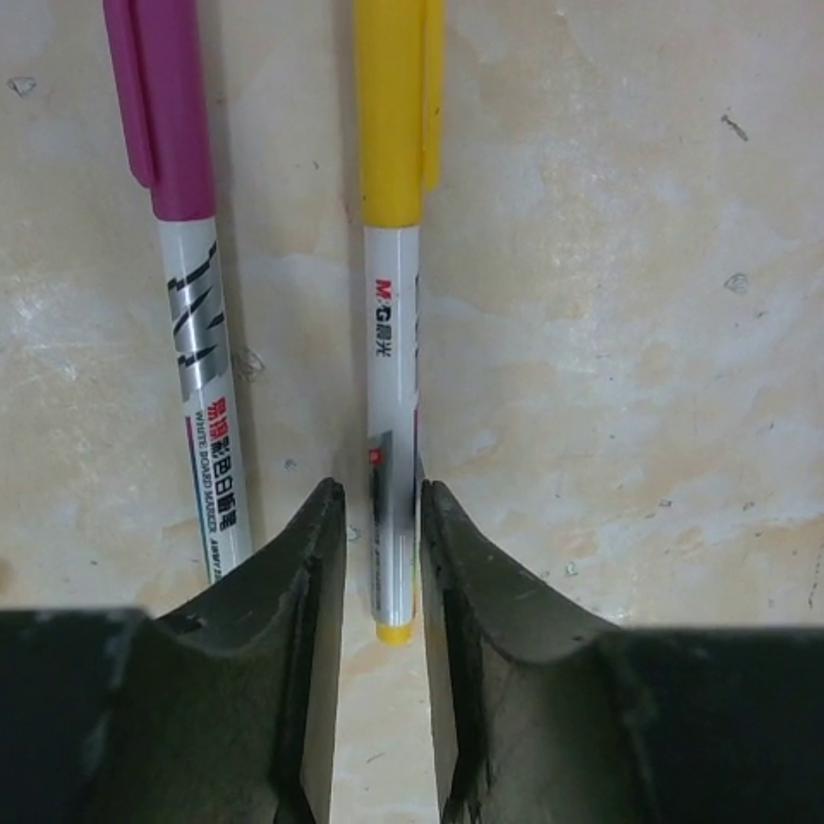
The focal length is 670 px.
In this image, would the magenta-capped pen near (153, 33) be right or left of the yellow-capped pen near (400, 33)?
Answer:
Left
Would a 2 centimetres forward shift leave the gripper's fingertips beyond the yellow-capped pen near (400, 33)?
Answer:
No
